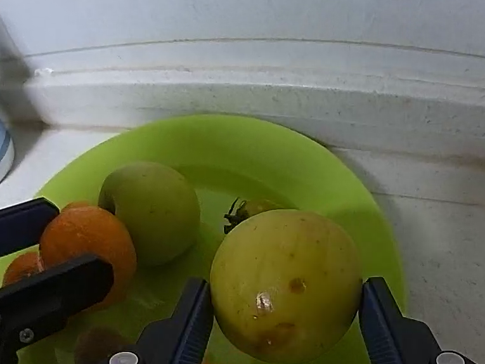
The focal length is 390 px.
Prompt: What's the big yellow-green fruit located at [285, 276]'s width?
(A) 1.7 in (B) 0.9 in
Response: (A) 1.7 in

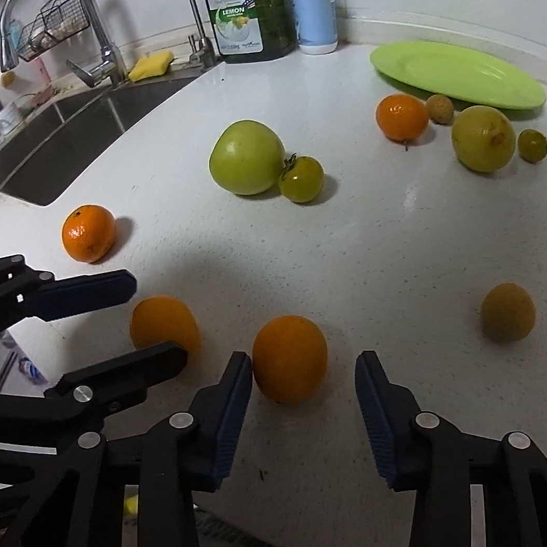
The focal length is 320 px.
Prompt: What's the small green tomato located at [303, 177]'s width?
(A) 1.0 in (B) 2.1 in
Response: (A) 1.0 in

